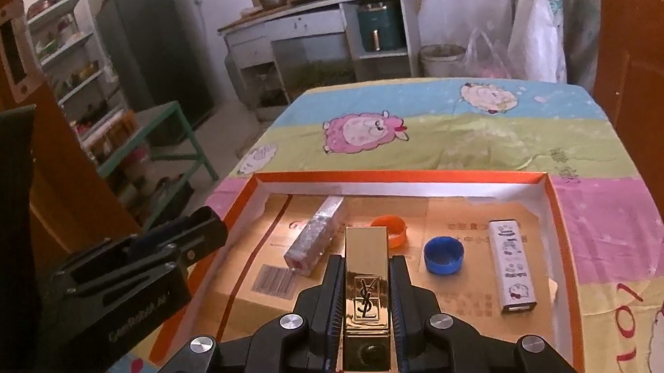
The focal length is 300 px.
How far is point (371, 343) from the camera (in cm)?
9.7
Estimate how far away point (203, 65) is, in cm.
234.3
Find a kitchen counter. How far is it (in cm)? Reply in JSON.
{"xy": [317, 11], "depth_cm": 138.4}
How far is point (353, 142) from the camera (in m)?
0.383
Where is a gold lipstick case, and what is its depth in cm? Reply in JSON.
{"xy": [366, 291], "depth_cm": 10.8}
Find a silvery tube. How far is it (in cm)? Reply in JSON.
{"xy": [316, 235], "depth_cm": 23.9}
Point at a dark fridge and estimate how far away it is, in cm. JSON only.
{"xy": [148, 50], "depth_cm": 172.8}
